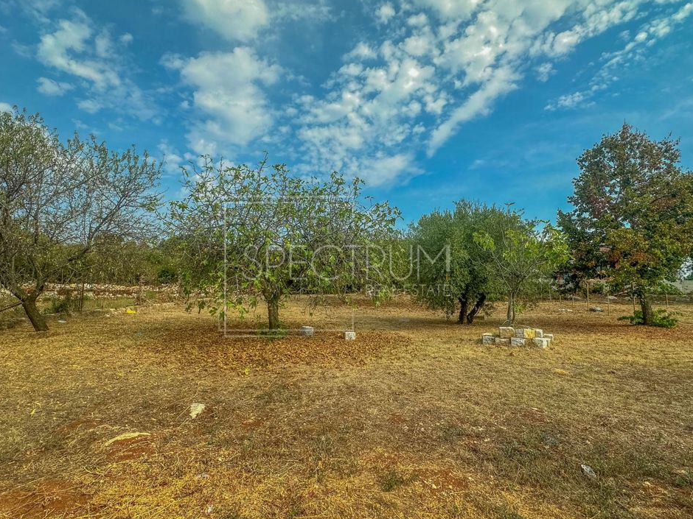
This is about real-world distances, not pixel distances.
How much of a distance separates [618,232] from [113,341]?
50.7 ft

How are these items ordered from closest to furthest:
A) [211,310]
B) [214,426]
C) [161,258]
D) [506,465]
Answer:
[506,465]
[214,426]
[211,310]
[161,258]

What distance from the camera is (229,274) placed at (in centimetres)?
755

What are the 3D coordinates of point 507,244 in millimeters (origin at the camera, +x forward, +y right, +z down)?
(10946, 4996, -447)

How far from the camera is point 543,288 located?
13.4 metres

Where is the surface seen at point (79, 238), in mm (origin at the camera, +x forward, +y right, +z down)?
(8985, -7244, -551)

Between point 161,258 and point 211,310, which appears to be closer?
point 211,310

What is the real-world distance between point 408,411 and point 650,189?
1383cm

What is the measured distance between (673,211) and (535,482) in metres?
13.6

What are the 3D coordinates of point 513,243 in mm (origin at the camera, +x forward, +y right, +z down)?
(10275, 4860, -441)

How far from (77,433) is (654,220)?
16.1m

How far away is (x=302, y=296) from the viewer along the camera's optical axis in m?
10.4

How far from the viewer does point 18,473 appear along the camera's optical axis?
9.24 ft

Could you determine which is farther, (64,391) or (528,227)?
(528,227)

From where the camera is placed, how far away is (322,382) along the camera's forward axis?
5.53 meters

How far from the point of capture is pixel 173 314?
45.8 feet

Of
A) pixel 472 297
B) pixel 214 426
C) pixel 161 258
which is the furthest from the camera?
pixel 472 297

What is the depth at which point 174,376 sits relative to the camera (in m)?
5.71

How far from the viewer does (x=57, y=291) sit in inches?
481

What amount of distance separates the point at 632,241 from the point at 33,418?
15.3 m

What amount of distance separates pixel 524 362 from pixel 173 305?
16.1 m

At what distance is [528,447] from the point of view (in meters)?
3.50

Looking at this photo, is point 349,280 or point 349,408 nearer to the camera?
point 349,408
